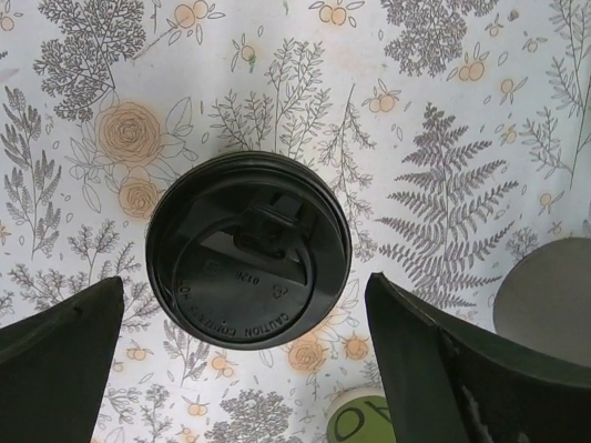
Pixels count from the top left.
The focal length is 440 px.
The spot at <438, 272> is 0.0 centimetres above the table.
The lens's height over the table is 28.3 centimetres.
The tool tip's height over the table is 14.9 centimetres.
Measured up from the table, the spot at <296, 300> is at 12.2 centimetres.
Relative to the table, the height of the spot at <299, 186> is 12.3 centimetres.
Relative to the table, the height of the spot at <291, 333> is 12.1 centimetres.
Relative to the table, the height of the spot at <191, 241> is 12.1 centimetres.
